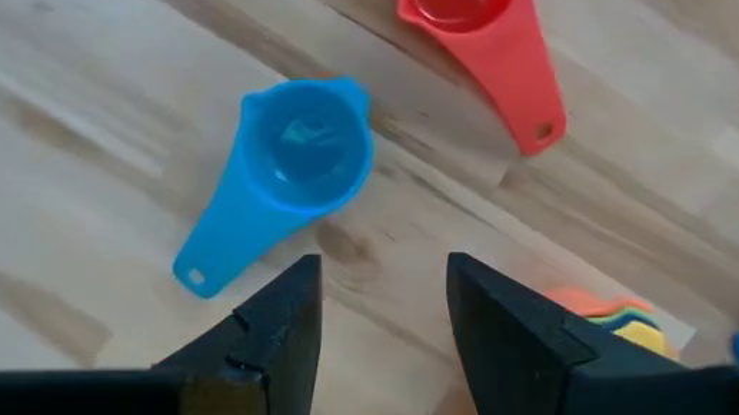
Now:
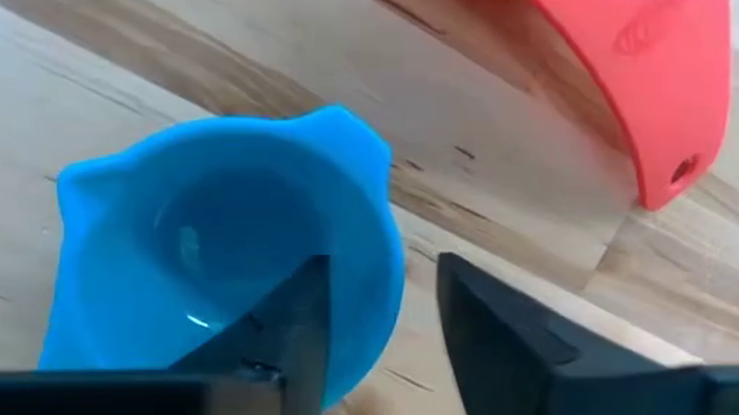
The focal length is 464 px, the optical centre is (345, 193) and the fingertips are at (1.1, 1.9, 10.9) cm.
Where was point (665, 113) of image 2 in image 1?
[519, 98]
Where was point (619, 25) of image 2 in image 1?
[485, 53]
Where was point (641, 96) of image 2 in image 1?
[502, 88]
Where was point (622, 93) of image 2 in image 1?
[493, 89]
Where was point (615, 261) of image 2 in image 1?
[510, 182]
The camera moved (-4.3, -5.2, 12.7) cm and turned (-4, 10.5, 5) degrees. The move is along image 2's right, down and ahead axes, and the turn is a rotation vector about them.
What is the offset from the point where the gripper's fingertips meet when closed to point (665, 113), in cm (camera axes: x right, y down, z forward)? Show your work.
In image 1: (519, 98)
Lens distortion: small
Without the rotation = (519, 98) rotated by (4, -10.5, -5) degrees = (420, 58)
Parallax in x = 420 - 665 = -245 px
Pixels from centre = 420 - 345 = 75 px
Depth = (focal length * move right - pixels from centre * move ahead) / parallax = (464 * (-4.3) - 75 * 12.7) / (-245) = (-1995.2 - 952.5) / (-245) = -2947.7 / (-245) = 12.0 cm
Right of the camera = (x - centre x) * depth / focal length = (665 - 345) * 12.0 / 464 = 8.3 cm
Down from the camera = (y - centre y) * depth / focal length = (113 - 193) * 12.0 / 464 = -2.1 cm
From the fingertips = (right, down, depth) - fingertips = (8.3, -2.1, 12.0) - (1.1, 1.9, 10.9) = (7.2, -4.0, 1.1) cm
If I closed now, would that point be between the fingertips? no
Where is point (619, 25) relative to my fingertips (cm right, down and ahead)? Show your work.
In image 1: (485, 53)
Lens distortion: small
Without the rotation = (485, 53) rotated by (4, -10.5, -5) degrees = (385, 14)
Parallax in x = 385 - 619 = -234 px
Pixels from centre = 385 - 345 = 40 px
Depth = (focal length * move right - pixels from centre * move ahead) / parallax = (464 * (-4.3) - 40 * 12.7) / (-234) = (-1995.2 - 508) / (-234) = -2503.2 / (-234) = 10.7 cm
Right of the camera = (x - centre x) * depth / focal length = (619 - 345) * 10.7 / 464 = 6.3 cm
Down from the camera = (y - centre y) * depth / focal length = (25 - 193) * 10.7 / 464 = -3.9 cm
From the fingertips = (right, down, depth) - fingertips = (6.3, -3.9, 10.7) - (1.1, 1.9, 10.9) = (5.2, -5.8, -0.2) cm
If I closed now, would that point be between the fingertips? no
